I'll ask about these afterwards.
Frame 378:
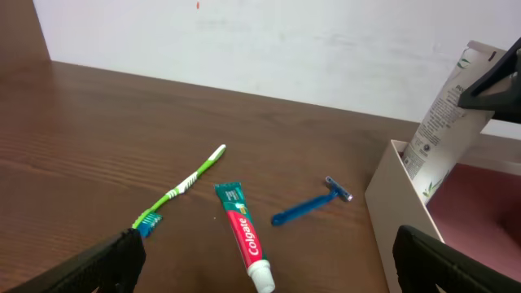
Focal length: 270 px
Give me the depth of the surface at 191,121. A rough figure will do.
about 474 millimeters
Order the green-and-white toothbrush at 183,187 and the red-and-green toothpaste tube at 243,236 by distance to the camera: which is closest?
the red-and-green toothpaste tube
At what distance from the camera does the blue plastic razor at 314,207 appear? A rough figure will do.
about 331 millimeters
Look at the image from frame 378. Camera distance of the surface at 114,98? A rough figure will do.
about 507 millimeters
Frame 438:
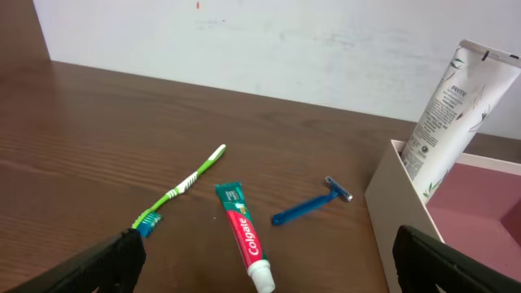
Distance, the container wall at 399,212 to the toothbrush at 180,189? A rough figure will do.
about 243 millimeters
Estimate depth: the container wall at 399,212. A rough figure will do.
about 263 millimeters
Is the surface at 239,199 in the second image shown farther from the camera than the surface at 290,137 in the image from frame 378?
no
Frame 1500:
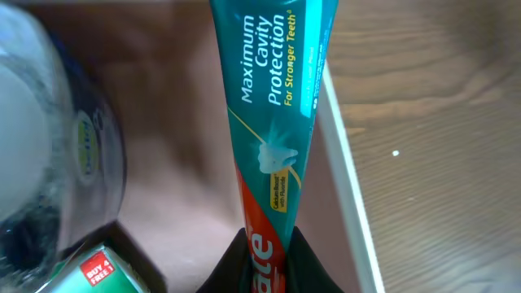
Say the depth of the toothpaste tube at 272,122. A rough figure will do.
about 65 millimeters
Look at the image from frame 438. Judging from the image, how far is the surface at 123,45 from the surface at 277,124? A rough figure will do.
about 388 millimeters
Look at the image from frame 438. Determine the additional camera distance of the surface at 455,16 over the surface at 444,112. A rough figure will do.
about 227 millimeters
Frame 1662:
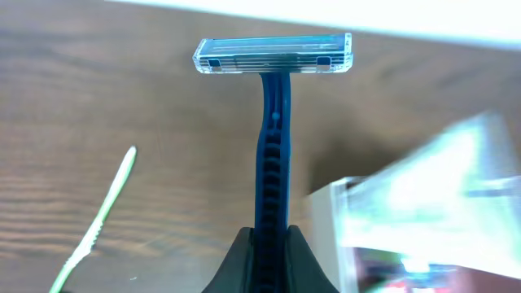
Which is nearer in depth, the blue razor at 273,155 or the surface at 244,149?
the blue razor at 273,155
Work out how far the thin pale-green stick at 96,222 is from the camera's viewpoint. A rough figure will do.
about 278 millimeters
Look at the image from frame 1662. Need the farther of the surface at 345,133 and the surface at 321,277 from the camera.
the surface at 345,133
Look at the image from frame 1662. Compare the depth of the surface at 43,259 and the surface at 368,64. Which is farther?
the surface at 368,64
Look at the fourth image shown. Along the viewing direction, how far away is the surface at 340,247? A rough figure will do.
about 230 millimeters
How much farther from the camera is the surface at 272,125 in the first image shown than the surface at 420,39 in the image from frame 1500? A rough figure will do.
242 millimeters
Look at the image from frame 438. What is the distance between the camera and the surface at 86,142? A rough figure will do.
about 383 millimeters
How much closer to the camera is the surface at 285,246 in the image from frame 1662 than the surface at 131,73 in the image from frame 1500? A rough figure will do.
87 millimeters
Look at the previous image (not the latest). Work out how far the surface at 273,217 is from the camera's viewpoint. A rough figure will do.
about 69 millimeters
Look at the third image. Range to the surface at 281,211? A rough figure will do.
about 69 millimeters
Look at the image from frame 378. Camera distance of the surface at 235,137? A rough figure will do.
about 447 millimeters
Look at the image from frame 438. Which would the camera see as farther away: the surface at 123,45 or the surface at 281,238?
the surface at 123,45
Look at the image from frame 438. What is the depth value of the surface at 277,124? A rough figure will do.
about 509 millimeters
